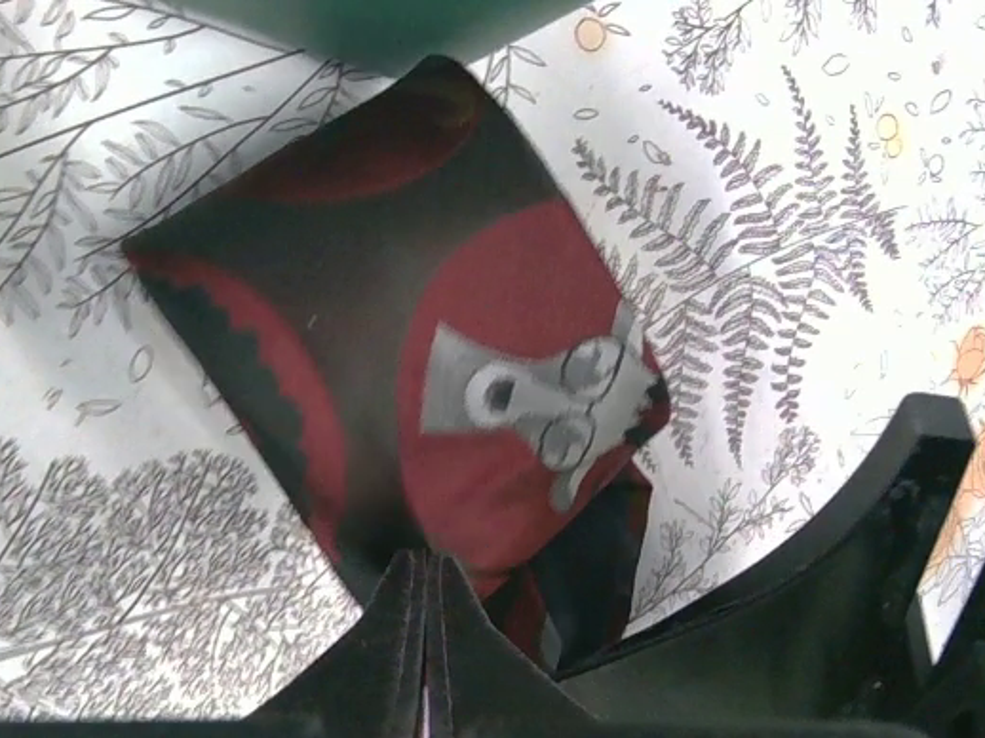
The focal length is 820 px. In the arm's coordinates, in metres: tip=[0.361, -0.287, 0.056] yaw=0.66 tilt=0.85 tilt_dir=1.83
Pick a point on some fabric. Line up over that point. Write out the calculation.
Fabric: at (381, 284)
Going straight down, the gripper lands at: (348, 522)
Offset right in the picture ~ -0.011 m, ignoring height (the point only appears right of the landing spot because of the viewpoint)
Offset up in the picture ~ 0.050 m
Picture right, in the arm's axes = (cos(yaw), sin(yaw)) = (cos(0.66), sin(0.66)) = (0.790, 0.613)
Picture up, in the arm's axes = (-sin(yaw), cos(yaw)) = (-0.613, 0.790)
Move = offset right * picture right + offset up * picture up = -0.011 * (0.790, 0.613) + 0.050 * (-0.613, 0.790) = (-0.039, 0.033) m
Target = tip + move = (0.361, -0.287) + (-0.039, 0.033) = (0.322, -0.254) m
Distance to move = sqrt((-0.039)**2 + 0.033**2) = 0.051 m
Lined up to begin with (within 0.02 m)? 0.051 >= 0.02, so no
